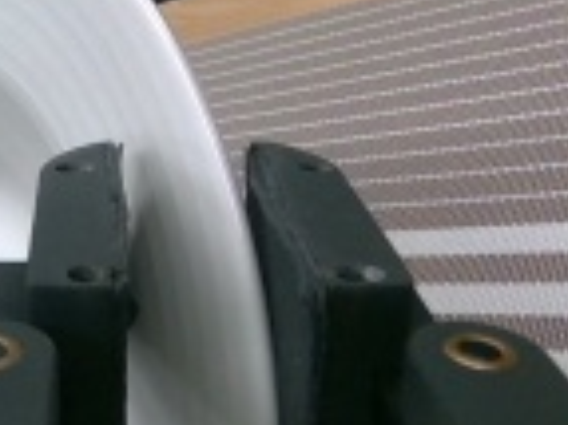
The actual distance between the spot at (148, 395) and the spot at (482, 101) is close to 27cm.
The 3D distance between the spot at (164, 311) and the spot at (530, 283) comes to 20cm.
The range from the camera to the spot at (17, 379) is 6cm.
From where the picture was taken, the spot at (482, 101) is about 33cm away.
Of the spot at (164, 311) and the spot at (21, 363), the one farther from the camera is the spot at (164, 311).
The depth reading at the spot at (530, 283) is 27cm.
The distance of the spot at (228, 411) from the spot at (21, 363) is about 2cm.
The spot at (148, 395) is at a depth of 9cm.
